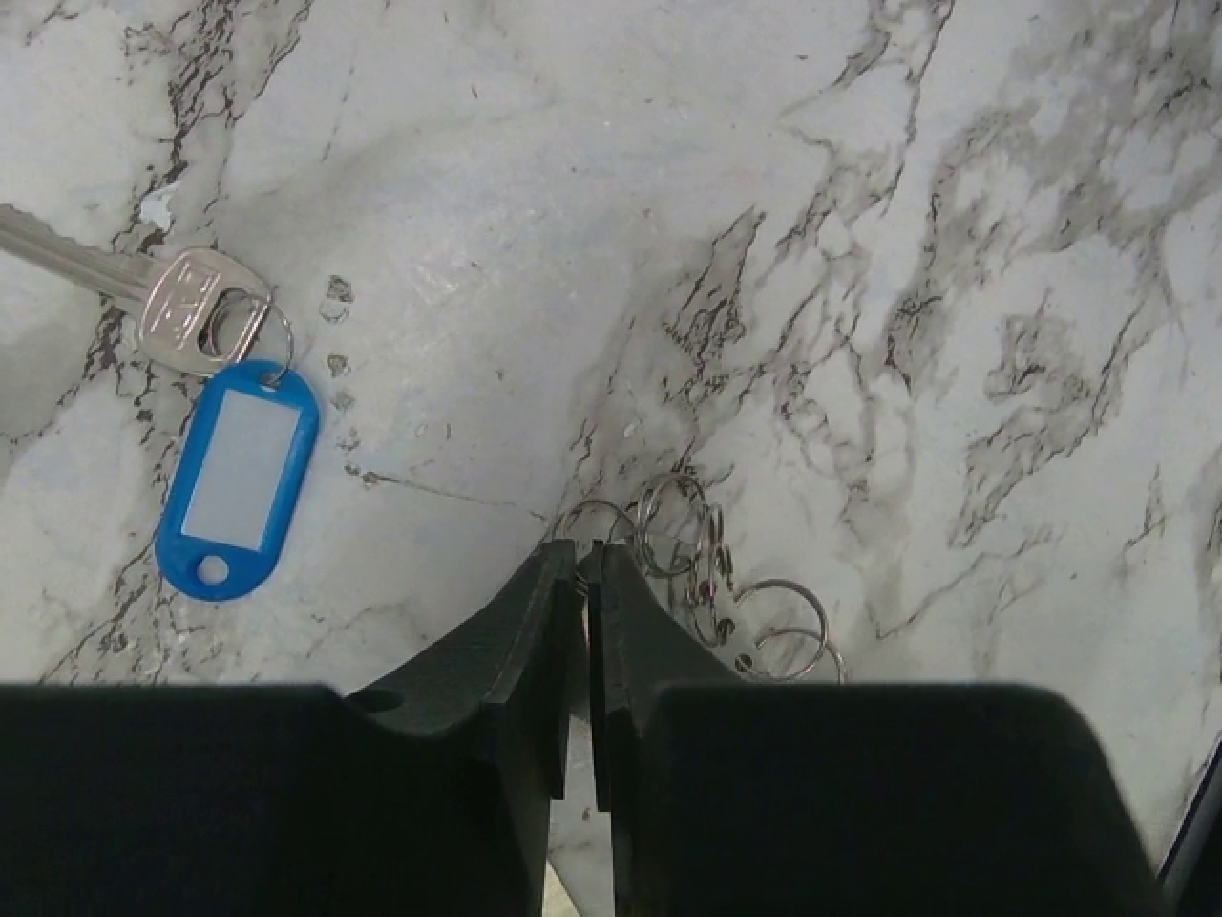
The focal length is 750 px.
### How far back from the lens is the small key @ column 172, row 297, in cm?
Roughly 14.5 centimetres.

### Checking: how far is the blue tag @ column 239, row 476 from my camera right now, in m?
About 0.149 metres from the camera.

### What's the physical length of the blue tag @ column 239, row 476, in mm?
About 49 millimetres, I think.

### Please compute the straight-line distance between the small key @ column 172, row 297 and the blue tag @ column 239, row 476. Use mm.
Around 37 millimetres, point to point.

